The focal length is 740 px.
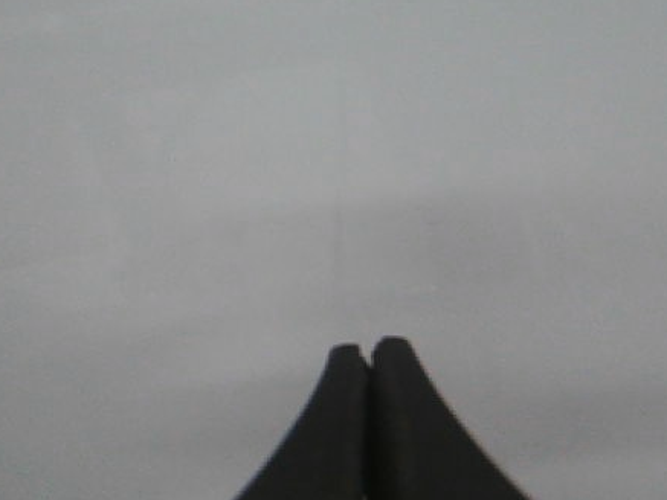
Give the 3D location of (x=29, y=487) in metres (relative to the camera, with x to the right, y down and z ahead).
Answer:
(-0.118, 0.092, 0.309)

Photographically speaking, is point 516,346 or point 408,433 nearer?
point 408,433

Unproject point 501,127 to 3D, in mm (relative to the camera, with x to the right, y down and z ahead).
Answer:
(51, -37, 223)

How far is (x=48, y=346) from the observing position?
27.3cm

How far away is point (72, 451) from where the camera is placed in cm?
29.5

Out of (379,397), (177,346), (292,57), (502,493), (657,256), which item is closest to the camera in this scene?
(502,493)

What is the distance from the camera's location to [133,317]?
264 mm

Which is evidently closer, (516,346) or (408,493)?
(408,493)

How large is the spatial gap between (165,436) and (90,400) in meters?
0.030

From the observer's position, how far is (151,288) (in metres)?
0.259

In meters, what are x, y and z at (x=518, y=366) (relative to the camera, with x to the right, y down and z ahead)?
(0.065, 0.041, 0.262)

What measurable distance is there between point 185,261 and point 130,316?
2.9cm

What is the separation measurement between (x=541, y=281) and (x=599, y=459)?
82 millimetres

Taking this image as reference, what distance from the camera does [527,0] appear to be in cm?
20.7

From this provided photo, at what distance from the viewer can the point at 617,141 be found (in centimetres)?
22.3

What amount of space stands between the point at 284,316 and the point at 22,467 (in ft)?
0.411

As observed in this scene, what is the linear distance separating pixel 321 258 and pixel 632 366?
115mm

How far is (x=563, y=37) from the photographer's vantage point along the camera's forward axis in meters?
0.210

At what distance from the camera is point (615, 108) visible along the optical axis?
0.219m

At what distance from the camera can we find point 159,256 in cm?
25.4

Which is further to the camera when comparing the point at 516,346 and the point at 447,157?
the point at 516,346

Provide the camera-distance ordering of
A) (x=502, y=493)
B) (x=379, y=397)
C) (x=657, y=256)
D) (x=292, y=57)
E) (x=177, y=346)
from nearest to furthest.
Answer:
(x=502, y=493)
(x=379, y=397)
(x=292, y=57)
(x=657, y=256)
(x=177, y=346)

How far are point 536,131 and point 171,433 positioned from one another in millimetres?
171
